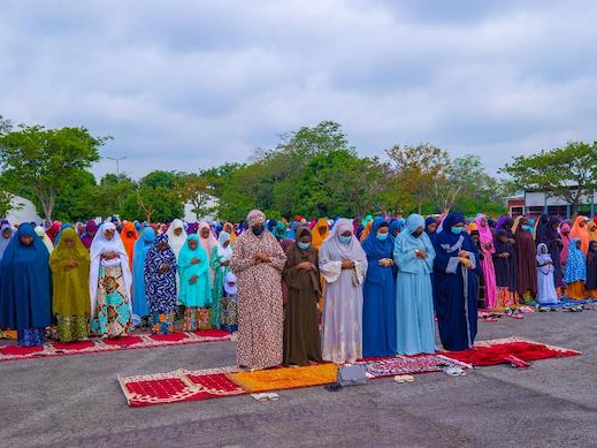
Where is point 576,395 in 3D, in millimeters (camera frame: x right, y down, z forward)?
(2646, 1629, 5785)

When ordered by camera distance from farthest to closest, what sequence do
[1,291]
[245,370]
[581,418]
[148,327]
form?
[148,327]
[1,291]
[245,370]
[581,418]

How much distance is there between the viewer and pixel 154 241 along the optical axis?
9.86 meters

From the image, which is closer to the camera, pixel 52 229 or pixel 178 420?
pixel 178 420

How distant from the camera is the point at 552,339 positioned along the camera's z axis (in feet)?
28.3

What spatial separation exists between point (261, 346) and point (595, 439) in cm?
360

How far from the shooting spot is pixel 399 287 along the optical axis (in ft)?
25.7

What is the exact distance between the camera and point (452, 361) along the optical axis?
23.2 ft

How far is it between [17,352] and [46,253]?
1.42 meters

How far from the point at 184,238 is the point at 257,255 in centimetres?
389

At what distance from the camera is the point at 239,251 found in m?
7.22

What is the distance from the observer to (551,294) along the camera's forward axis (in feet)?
38.6

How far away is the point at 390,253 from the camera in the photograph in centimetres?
784

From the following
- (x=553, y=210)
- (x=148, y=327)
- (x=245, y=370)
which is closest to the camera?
(x=245, y=370)

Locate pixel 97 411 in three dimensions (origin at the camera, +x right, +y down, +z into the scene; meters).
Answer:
(-1.82, 1.69, 5.51)

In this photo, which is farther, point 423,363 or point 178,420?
point 423,363

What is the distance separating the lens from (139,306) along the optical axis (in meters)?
10.1

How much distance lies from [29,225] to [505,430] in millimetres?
6938

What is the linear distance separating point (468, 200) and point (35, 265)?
46.0m

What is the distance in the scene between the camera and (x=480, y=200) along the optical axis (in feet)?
190

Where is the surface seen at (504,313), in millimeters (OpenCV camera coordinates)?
(3727, 1624, 11020)

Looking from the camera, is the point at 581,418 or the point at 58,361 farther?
the point at 58,361

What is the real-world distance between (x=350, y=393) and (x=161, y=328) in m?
4.33
